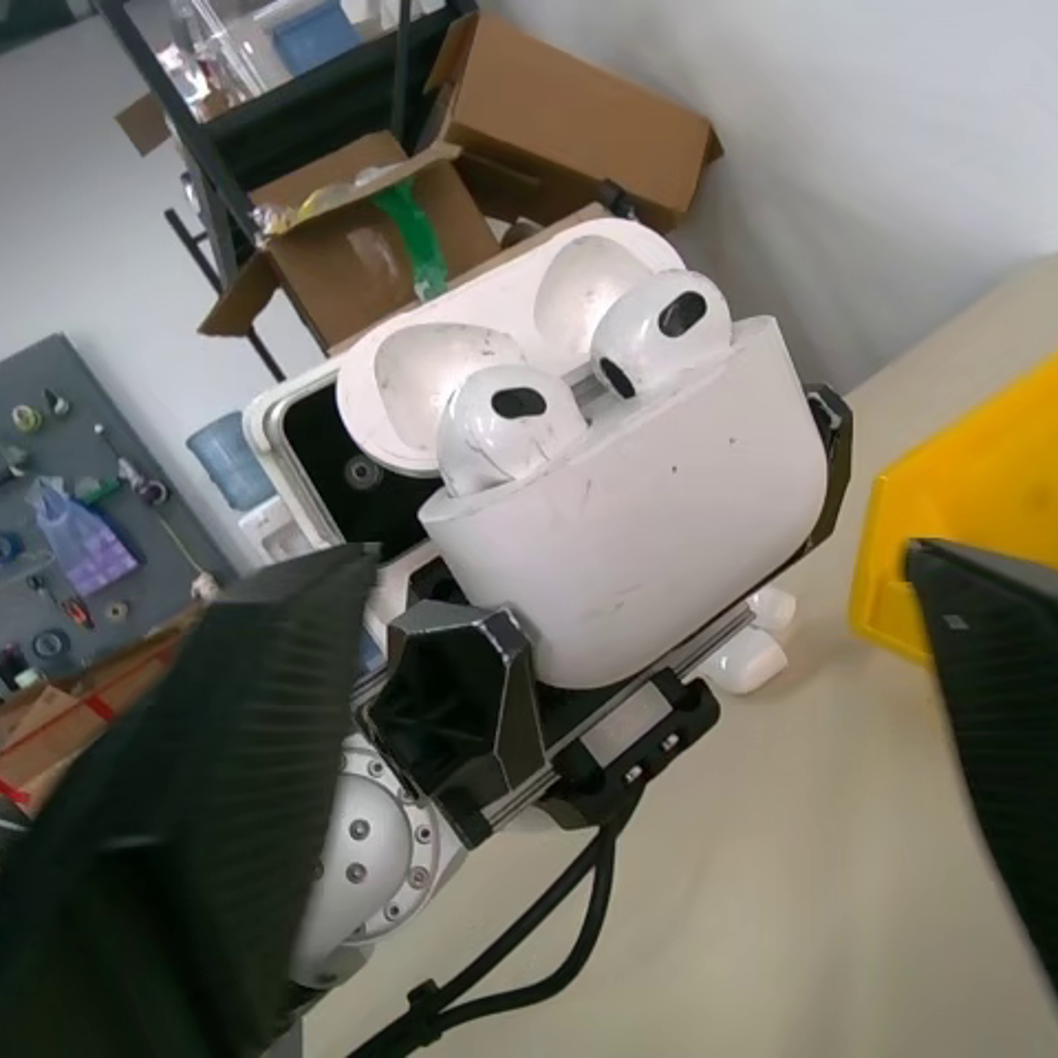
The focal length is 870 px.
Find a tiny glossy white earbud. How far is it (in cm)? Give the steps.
Pixel: (510, 419)
Opposite edges: (438, 456), (568, 391)
Size in the image = sqrt((568 - 438)**2 + (456 - 391)**2) = 145 px
Real size ~ 1.9 cm
Depth = focal length * real size / size in the image = 870 * 1.9 / 145 = 11.4 cm
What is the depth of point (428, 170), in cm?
99.8
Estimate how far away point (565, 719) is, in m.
0.175
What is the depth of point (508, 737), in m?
0.124
